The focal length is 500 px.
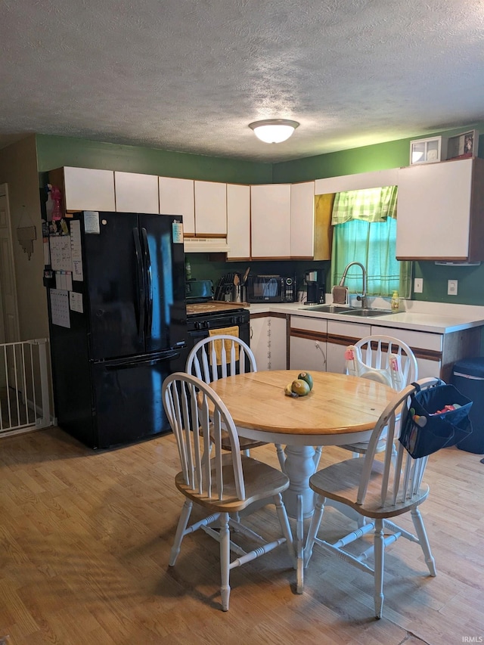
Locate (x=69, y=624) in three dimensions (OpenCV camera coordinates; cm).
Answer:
(-68, 119, 197)

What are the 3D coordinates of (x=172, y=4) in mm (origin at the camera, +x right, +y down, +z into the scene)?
(-260, -1194, 1869)

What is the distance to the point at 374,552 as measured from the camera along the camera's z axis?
1.99 meters

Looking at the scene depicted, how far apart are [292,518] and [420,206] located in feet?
8.31

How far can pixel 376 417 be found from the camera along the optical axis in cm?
215

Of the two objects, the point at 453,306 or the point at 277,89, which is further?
the point at 453,306

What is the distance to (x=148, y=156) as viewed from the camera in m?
4.54

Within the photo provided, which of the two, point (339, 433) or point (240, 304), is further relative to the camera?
point (240, 304)

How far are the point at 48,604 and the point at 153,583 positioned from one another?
432 millimetres

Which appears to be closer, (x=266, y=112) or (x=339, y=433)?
(x=339, y=433)

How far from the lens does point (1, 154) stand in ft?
14.9

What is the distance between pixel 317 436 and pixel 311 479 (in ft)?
0.83

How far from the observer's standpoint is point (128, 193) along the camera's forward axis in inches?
162

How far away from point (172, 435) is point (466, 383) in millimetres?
2244

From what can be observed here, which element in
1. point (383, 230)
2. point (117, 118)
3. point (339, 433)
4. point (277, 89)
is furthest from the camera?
point (383, 230)

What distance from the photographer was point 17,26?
2016mm

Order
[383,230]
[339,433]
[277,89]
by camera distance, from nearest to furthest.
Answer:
[339,433]
[277,89]
[383,230]

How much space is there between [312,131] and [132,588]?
11.1ft

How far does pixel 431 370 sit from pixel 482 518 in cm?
116

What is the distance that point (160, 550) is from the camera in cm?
244

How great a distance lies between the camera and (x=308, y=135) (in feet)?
13.5

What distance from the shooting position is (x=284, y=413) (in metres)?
2.21

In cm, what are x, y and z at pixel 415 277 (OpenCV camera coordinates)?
(150, -39, 430)
